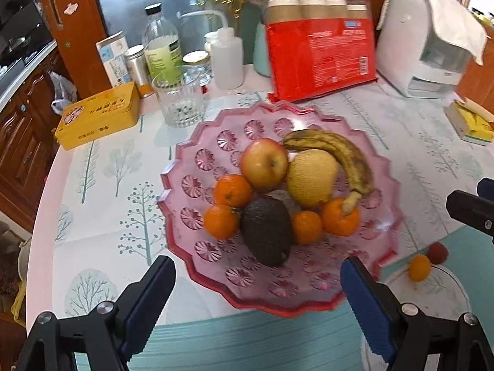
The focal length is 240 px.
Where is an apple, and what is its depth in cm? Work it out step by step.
Pixel: (264, 164)
Opposite edges: (247, 146), (283, 181)
Apparent size = √((283 − 247)² + (181 − 146)²) = 50 px
Actual size ≈ 6.1 cm
Distance = focal length × actual size ÷ apparent size = 240 × 6.1 ÷ 50 = 29.3 cm
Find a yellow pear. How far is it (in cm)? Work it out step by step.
Pixel: (311, 182)
Opposite edges: (302, 207), (319, 149)
Apparent size = √((319 − 302)² + (207 − 149)²) = 60 px
Actual size ≈ 7.2 cm
Distance = focal length × actual size ÷ apparent size = 240 × 7.2 ÷ 60 = 28.8 cm
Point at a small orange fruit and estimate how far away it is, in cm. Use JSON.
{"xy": [419, 267], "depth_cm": 24.1}
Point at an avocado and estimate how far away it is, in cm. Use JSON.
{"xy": [267, 230], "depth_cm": 23.6}
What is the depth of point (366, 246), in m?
0.236
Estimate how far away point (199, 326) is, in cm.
23.4
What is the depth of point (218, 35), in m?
0.370
